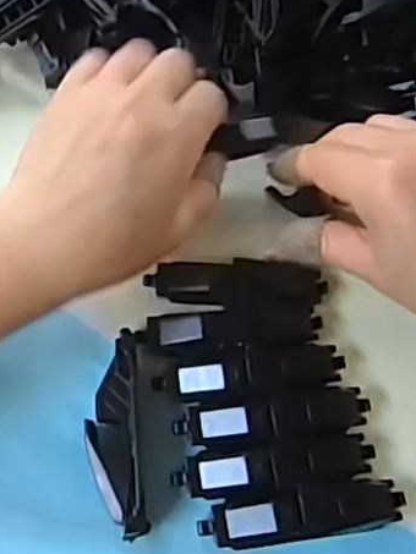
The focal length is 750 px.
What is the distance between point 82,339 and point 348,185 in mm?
129

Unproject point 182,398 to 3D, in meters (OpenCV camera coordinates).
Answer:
(-0.011, 0.050, 0.324)

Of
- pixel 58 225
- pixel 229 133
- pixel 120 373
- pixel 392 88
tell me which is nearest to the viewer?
pixel 58 225

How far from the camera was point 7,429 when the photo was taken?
0.308 meters

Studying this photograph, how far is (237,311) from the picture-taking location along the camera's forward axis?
32.7 cm

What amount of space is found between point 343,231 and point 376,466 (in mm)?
98

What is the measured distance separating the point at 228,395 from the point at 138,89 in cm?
13.1

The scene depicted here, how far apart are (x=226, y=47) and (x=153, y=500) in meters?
0.219

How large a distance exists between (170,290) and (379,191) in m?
0.102

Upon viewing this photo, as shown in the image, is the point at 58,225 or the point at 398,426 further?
the point at 398,426

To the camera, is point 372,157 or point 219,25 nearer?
point 372,157

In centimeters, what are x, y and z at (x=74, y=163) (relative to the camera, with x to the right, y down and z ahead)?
(-5.1, -4.3, 27.9)

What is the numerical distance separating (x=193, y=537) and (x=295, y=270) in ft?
0.397

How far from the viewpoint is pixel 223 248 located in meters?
0.350

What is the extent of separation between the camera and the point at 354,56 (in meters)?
0.397

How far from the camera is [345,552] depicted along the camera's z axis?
1.050ft

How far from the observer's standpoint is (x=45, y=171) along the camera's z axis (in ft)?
0.916

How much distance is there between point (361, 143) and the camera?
321 mm

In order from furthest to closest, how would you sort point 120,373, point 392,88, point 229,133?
1. point 392,88
2. point 229,133
3. point 120,373

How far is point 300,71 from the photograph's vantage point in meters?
0.372

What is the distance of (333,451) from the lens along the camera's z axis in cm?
31.7

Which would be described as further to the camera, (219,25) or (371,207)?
(219,25)

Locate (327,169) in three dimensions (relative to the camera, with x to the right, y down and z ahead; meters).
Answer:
(0.050, -0.046, 0.317)
